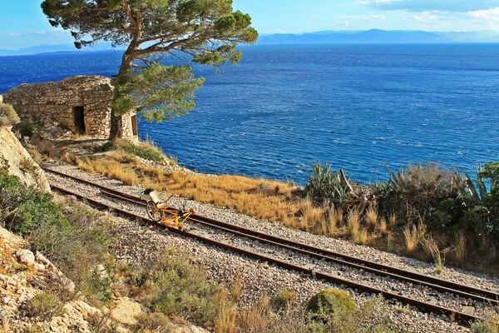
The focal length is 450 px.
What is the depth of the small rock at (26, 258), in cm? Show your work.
Endpoints: (16, 257), (35, 257)
True span ≈ 28.4 cm
Span in the image = 35 - 16 = 19 px
Depth = focal length * true span / span in the image = 450 * 28.4 / 19 = 672.6 cm
